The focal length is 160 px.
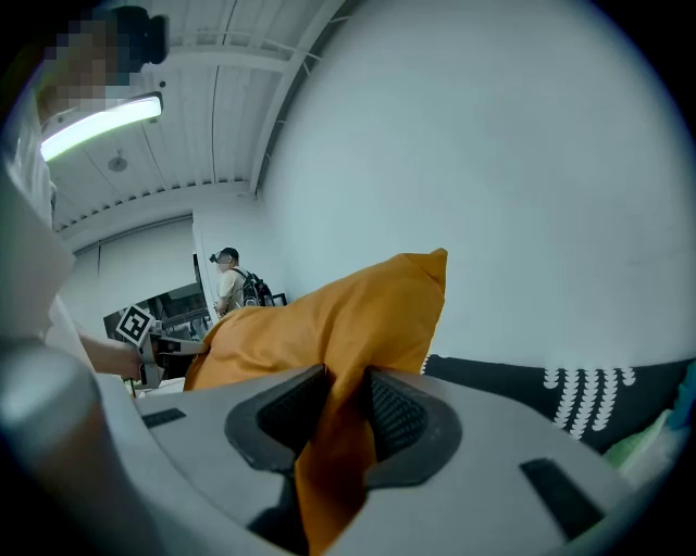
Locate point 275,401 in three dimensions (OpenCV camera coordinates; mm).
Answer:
(-32, 51, 59)

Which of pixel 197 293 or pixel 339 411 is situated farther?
pixel 197 293

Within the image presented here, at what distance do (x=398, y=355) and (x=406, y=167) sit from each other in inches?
24.91

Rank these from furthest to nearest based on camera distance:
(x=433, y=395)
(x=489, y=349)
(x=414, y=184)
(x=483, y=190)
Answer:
(x=414, y=184)
(x=489, y=349)
(x=483, y=190)
(x=433, y=395)

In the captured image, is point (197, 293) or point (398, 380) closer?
point (398, 380)

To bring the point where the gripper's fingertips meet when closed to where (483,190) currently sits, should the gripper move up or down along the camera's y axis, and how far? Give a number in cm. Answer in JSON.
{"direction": "up", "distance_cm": 30.6}

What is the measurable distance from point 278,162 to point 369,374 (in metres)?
1.95

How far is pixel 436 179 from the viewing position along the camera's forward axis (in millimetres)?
436

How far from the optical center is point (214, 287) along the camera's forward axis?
5.688 ft

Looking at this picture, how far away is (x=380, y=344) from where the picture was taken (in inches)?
3.98

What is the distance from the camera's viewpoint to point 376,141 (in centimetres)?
55.5

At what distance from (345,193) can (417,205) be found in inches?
16.42

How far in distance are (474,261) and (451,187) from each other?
23.2cm

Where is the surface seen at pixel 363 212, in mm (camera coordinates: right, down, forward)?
(66, -326, 721)

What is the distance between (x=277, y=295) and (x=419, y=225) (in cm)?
185.2

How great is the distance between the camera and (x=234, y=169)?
1670 mm

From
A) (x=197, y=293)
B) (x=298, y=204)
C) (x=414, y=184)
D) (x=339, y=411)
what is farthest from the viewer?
(x=197, y=293)

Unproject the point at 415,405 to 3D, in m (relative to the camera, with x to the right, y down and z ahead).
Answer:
(0.028, 0.052, 0.057)

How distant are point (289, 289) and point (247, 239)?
968 millimetres

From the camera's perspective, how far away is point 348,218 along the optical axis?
32.04 inches

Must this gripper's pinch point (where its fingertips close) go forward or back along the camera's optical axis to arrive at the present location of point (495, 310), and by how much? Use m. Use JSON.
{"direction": "forward", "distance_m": 0.280}

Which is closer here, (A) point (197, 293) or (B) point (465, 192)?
(B) point (465, 192)

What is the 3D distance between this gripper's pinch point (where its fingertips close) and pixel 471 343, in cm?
56.4

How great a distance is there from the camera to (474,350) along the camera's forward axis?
0.45 metres

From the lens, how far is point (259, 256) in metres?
2.06

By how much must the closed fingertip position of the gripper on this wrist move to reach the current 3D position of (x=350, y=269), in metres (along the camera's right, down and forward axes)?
(0.015, -0.125, 0.789)

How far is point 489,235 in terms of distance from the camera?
36.3cm
